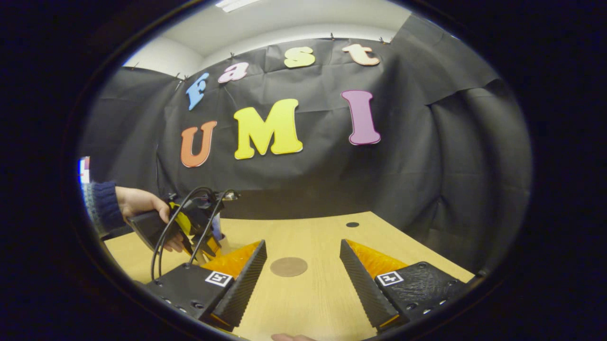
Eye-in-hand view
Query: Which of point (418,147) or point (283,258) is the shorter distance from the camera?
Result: point (283,258)
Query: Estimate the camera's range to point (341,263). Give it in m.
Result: 0.310 m
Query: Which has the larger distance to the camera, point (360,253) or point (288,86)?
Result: point (288,86)
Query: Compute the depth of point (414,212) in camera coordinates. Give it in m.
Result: 0.614 m
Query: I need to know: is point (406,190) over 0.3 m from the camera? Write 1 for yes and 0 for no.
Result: 1
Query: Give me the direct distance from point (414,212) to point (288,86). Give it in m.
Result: 1.024 m
